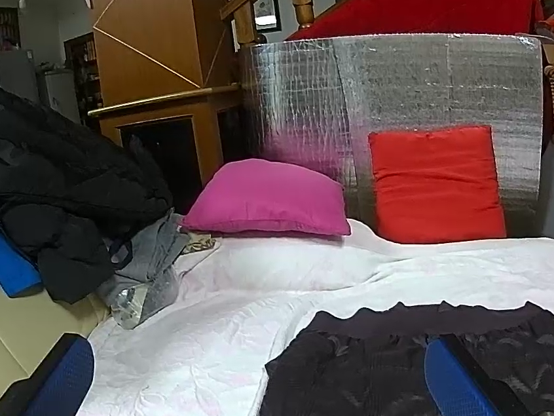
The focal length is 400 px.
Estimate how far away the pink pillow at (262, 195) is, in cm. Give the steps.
Actual size ≈ 36.2 cm
Edges: (200, 194), (343, 198)
Size in pixels = √((343 - 200)² + (198 - 194)²) = 143 px
Depth = focal length × actual size / size in pixels = 400 × 36.2 / 143 = 101.3 cm
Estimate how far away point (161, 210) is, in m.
0.985
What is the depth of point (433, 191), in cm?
108.4
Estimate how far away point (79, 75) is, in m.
4.250
